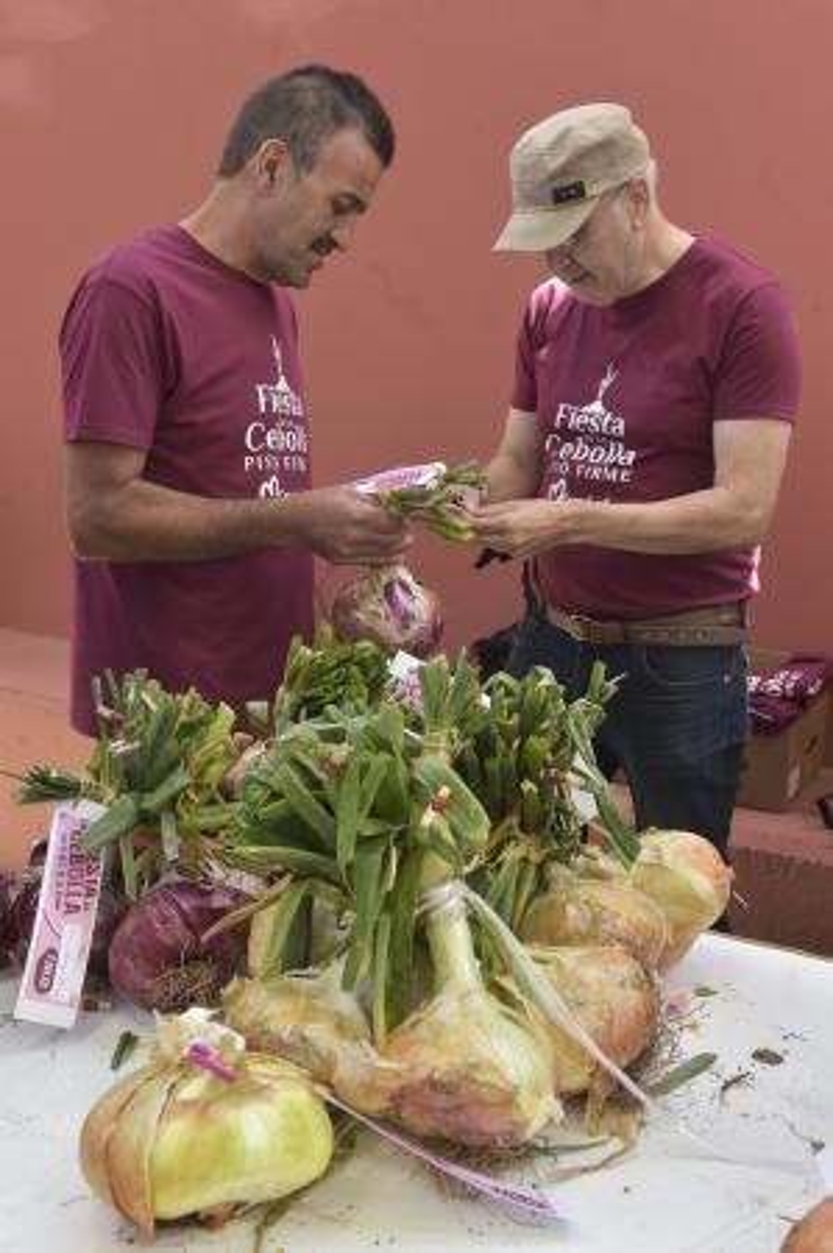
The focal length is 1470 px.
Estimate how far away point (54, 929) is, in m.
1.582
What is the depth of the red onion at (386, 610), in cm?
228.7
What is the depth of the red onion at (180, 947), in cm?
156.0
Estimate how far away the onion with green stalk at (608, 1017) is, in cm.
138.9
